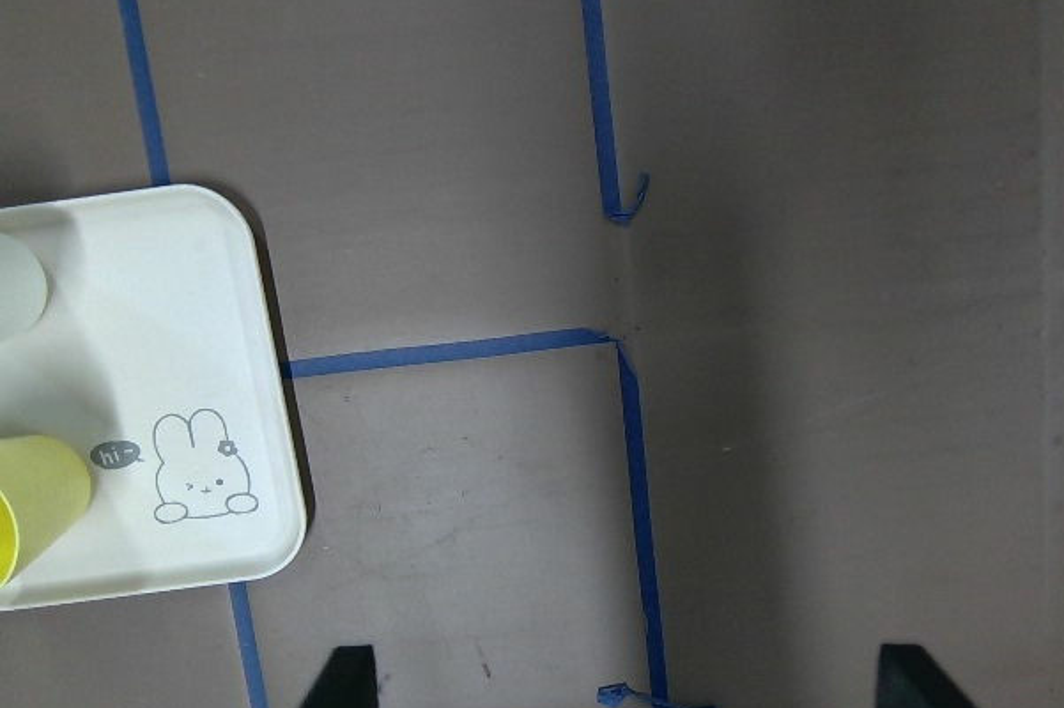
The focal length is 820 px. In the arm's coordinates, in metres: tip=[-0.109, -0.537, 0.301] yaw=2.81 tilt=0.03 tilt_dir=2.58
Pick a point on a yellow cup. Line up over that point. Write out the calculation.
Yellow cup: pixel (45, 478)
Where the gripper would land: (583, 403)
Offset right in the image ≈ -0.280 m
Offset up in the image ≈ -0.025 m
Image right, in the arm's axes = (cos(yaw), sin(yaw)) = (cos(2.81), sin(2.81)) = (-0.946, 0.326)
Image up, in the arm's axes = (-sin(yaw), cos(yaw)) = (-0.326, -0.946)
Move = offset right × image right + offset up × image up = -0.280 × (-0.946, 0.326) + (-0.025) × (-0.326, -0.946) = (0.273, -0.068) m
Goal = tip + move = (-0.109, -0.537) + (0.273, -0.068) = (0.164, -0.605) m
Length of the move = √(0.273² + (-0.068)²) = 0.281 m
Lined up to begin with (within 0.02 m)? 0.281 ≥ 0.02, so no
